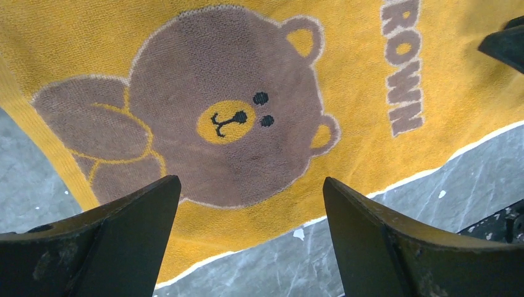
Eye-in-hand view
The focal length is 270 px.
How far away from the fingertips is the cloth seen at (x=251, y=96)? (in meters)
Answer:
0.082m, roughly.
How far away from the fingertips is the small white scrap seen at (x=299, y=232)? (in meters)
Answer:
0.141m, roughly.
